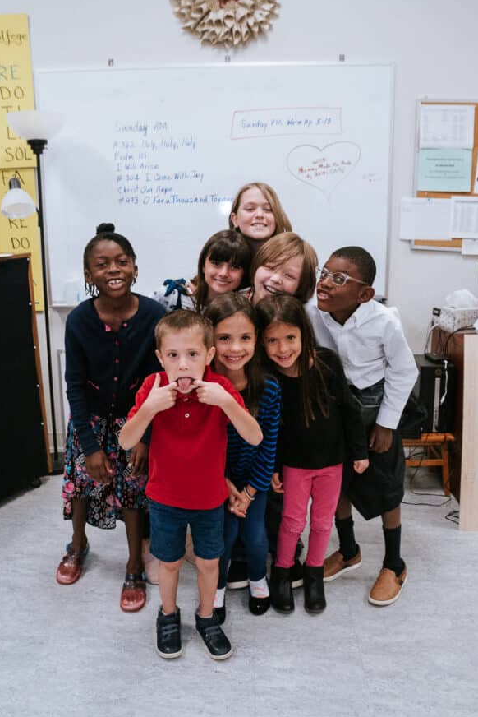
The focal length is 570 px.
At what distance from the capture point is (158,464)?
4.90 ft

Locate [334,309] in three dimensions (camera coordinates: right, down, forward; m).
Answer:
(0.28, -0.15, 1.68)

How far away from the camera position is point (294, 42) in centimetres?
254

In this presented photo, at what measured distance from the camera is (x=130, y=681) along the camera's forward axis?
1490 mm

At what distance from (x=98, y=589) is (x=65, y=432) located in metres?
1.23

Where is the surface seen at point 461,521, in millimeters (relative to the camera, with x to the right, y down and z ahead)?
(862, 629, 2227)

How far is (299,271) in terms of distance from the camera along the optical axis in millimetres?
1718

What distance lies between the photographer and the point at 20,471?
247 centimetres

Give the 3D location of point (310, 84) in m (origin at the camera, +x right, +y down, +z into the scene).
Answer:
(0.33, -1.26, 2.57)

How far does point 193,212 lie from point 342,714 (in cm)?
209

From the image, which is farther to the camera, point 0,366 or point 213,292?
point 0,366

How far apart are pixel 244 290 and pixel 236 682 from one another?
3.53ft

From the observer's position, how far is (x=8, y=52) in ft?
8.46

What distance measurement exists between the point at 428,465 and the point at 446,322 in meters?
0.67

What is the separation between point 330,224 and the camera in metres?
2.70

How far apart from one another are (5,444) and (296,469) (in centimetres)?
134

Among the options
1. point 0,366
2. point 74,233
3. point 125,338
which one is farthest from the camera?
point 74,233

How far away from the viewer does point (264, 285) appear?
1690mm

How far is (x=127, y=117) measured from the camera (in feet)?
8.59

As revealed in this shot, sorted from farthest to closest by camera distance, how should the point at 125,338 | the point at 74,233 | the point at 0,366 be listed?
the point at 74,233, the point at 0,366, the point at 125,338

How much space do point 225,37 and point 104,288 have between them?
157 centimetres

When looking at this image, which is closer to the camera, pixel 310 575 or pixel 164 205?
pixel 310 575

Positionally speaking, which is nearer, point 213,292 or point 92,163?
point 213,292
